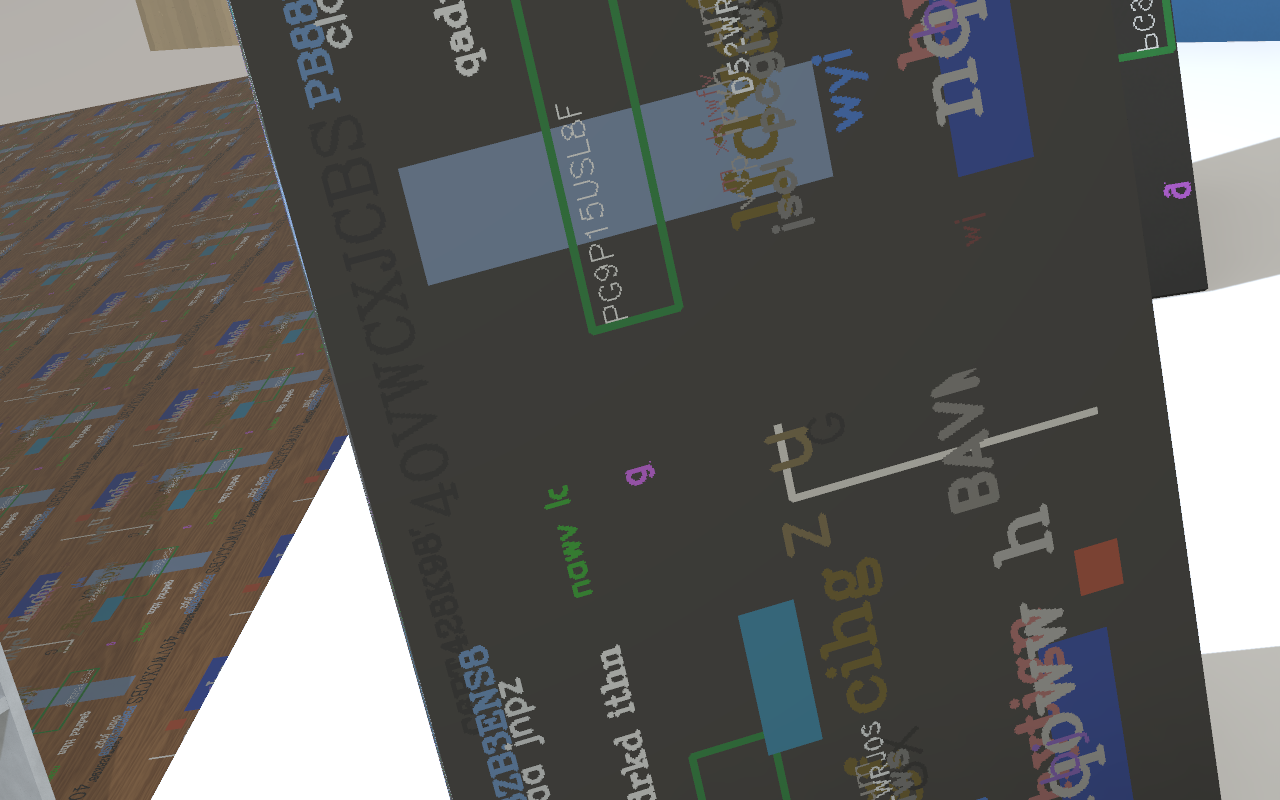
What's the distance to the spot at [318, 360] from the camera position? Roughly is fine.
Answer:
2979mm
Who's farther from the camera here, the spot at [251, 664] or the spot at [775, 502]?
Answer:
The spot at [251, 664]
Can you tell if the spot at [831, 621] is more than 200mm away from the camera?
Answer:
Yes
